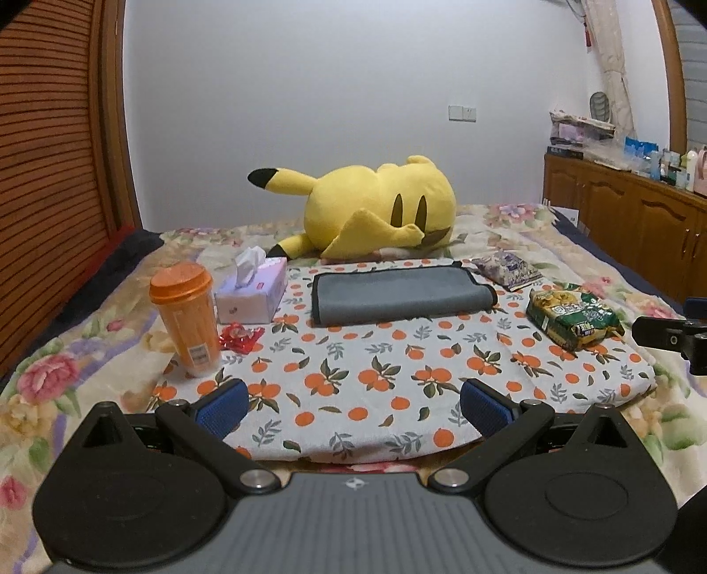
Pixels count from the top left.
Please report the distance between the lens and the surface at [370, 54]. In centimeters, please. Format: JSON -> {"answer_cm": 143.1}
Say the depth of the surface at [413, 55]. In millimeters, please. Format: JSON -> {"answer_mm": 1443}
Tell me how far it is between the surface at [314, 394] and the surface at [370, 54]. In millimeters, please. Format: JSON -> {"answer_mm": 1833}
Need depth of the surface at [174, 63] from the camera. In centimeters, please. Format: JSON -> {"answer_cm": 129.7}
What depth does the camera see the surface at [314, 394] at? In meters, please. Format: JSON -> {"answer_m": 0.373}
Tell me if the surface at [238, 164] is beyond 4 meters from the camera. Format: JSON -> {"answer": false}
